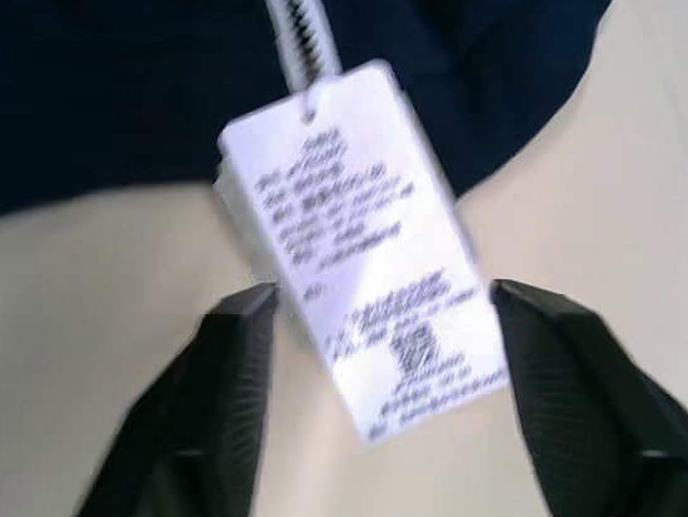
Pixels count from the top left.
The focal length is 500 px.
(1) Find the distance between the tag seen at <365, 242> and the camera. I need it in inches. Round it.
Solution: Its depth is about 5 in.
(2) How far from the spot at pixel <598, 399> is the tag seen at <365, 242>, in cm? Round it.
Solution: Looks like 7 cm.
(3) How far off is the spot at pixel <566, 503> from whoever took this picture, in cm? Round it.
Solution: 7 cm.
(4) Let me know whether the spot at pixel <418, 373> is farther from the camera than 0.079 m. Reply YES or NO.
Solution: YES
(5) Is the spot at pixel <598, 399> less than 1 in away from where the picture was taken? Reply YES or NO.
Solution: NO
